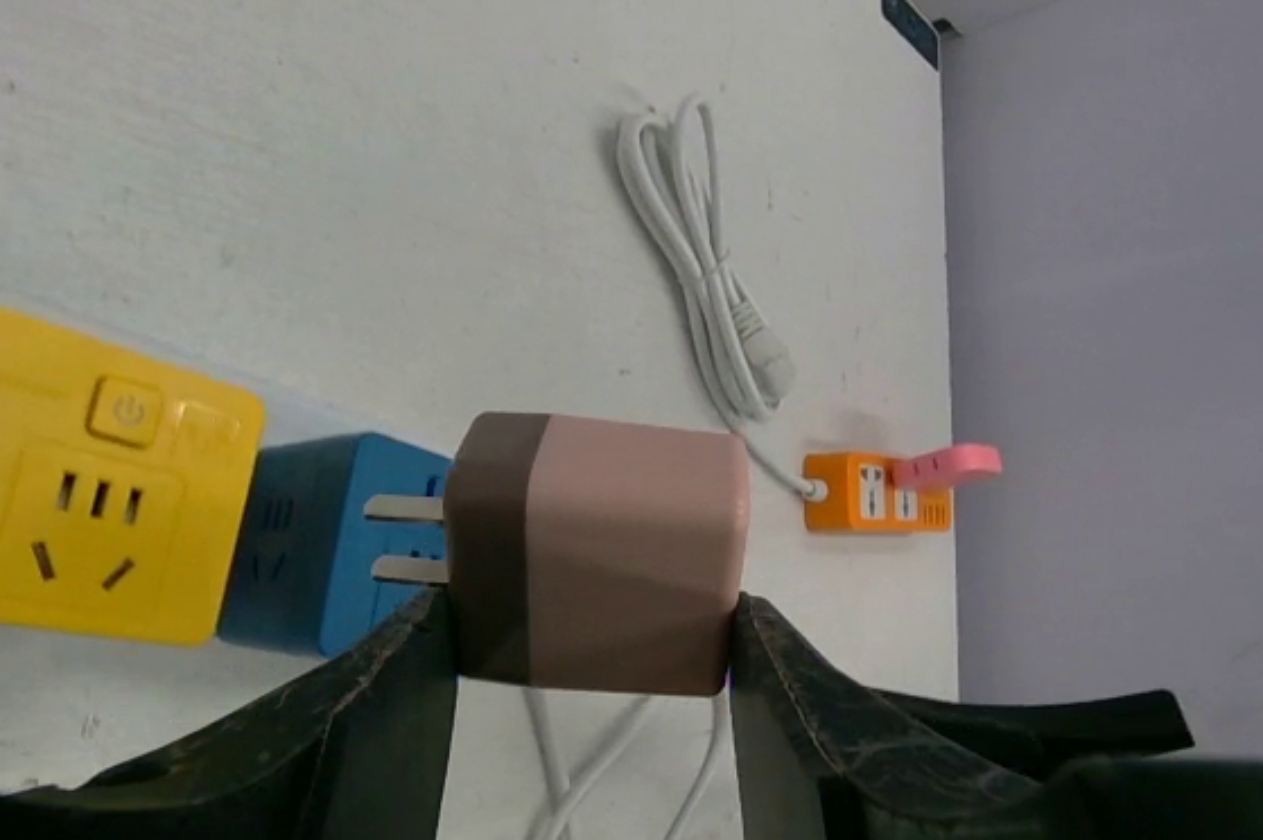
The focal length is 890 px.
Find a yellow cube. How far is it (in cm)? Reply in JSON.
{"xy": [84, 461], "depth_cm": 17.6}
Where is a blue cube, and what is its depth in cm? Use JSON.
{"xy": [306, 595], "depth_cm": 22.2}
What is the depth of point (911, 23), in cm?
70.8
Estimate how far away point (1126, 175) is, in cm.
70.4
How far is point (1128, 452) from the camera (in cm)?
69.3
